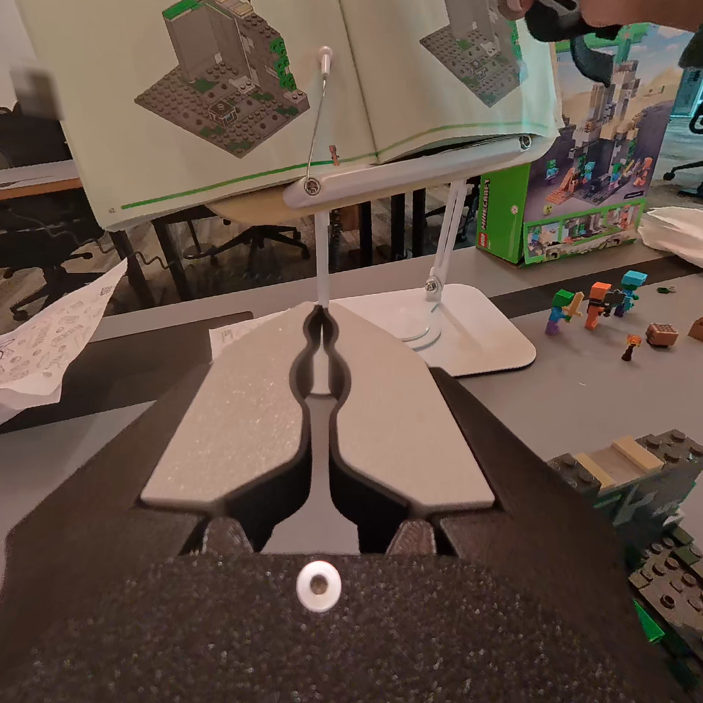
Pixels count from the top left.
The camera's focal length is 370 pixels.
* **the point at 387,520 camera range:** 2.8 inches
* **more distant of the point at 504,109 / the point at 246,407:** The point at 504,109
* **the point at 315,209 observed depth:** 10.3 inches
